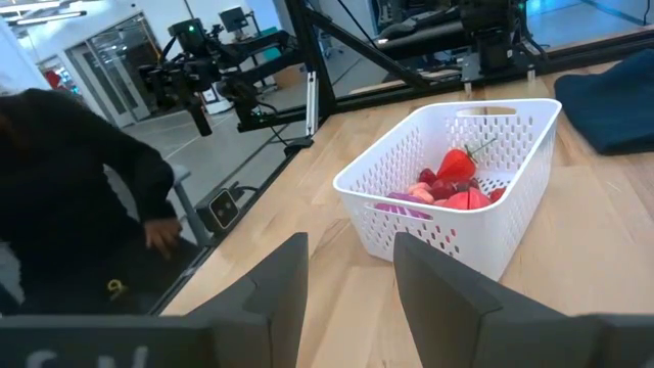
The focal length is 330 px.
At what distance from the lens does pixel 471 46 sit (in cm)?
65.2

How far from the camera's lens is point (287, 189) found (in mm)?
523

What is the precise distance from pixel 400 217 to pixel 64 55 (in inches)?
214.81

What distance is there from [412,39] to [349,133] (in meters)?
0.551

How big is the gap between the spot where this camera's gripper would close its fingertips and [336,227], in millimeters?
287

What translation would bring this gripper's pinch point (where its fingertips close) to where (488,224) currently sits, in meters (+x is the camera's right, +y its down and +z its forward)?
(0.093, 0.006, 0.099)

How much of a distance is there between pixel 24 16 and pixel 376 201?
5.638 m

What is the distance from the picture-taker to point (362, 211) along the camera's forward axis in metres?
0.278

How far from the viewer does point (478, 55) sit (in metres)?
0.646

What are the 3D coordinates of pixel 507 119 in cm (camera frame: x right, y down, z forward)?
(18.9, -6.9, 33.9)

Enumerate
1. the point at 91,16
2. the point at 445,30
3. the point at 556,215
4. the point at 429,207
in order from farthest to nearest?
the point at 91,16, the point at 445,30, the point at 556,215, the point at 429,207

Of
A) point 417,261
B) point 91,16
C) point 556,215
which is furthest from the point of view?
point 91,16

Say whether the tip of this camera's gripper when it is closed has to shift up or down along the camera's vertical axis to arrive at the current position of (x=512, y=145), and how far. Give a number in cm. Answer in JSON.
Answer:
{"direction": "up", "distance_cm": 6.1}

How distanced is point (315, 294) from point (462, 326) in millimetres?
260

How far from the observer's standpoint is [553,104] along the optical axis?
30.2cm

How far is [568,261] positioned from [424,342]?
0.789 feet

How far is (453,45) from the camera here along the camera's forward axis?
3.206ft

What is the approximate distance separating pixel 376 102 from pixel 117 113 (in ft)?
16.072

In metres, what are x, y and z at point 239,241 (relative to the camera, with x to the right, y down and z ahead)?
(-0.111, 0.073, 0.433)

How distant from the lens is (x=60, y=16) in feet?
13.290

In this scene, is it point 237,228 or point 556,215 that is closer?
point 556,215

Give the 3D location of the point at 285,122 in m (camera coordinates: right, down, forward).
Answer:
(-0.100, -0.165, 0.854)

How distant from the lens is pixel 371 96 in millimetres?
770

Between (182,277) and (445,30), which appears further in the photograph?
(445,30)

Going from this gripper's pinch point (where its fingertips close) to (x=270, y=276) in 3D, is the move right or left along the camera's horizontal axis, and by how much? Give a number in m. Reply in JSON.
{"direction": "left", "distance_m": 0.022}

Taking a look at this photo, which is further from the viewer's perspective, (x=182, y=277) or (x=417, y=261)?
(x=182, y=277)

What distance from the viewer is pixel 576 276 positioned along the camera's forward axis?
0.794ft
